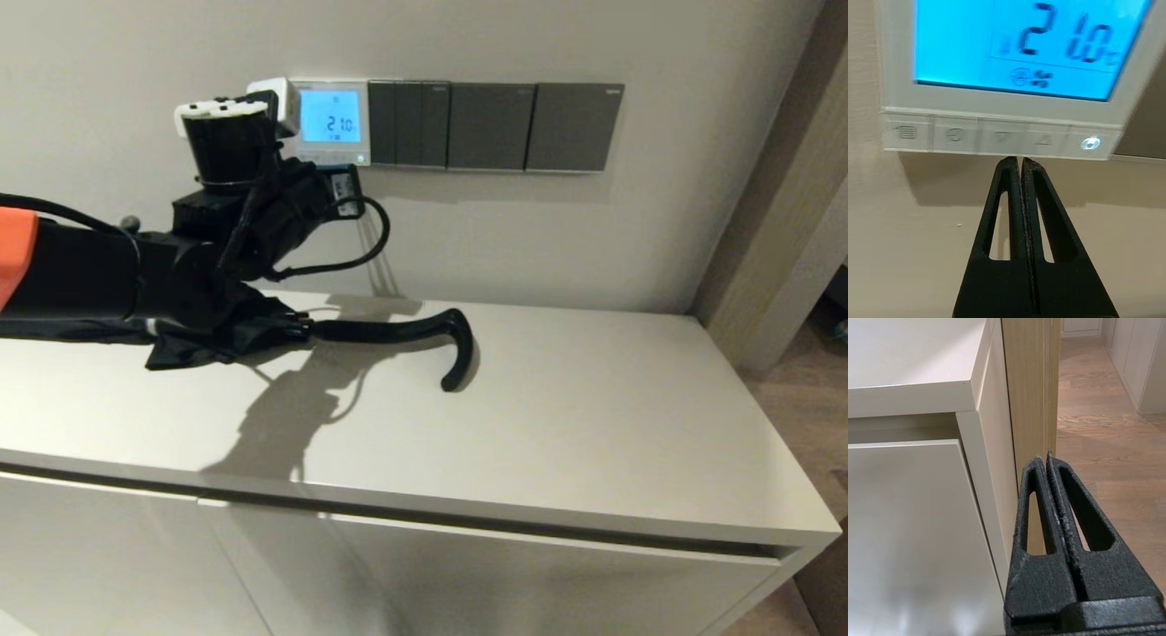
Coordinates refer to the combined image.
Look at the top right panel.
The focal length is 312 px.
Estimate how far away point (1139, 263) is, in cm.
21.9
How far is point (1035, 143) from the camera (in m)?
0.116
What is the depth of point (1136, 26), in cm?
9.5
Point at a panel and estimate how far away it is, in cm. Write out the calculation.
Position in the image: (1018, 102)
Opposite edges: (883, 80), (1148, 80)
Size in pixels = 1148 − 883 = 265 px
Real size ≈ 8.9 cm
Depth = focal length × real size ÷ size in pixels = 312 × 8.9 ÷ 265 = 10.5 cm
